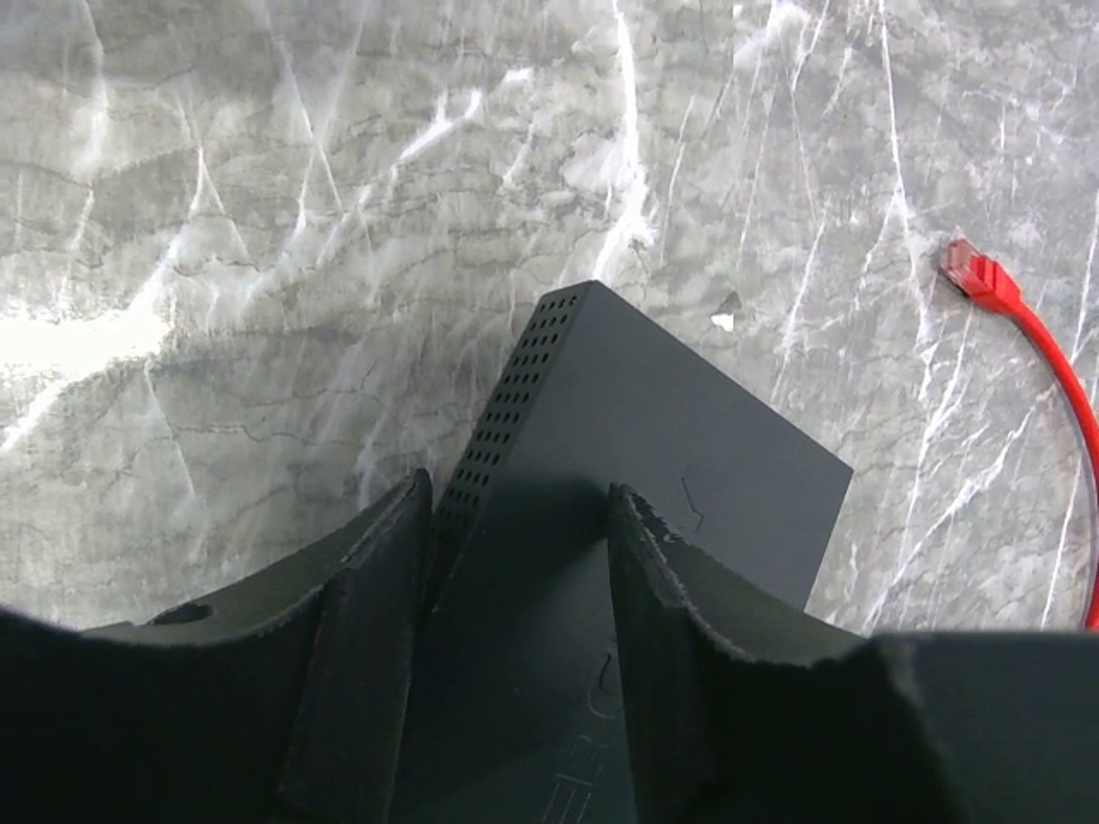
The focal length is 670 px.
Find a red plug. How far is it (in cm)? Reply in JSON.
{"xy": [974, 273], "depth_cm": 24.4}
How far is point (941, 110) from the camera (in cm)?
23.9
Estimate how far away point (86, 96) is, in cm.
12.5
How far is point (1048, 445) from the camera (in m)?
0.280
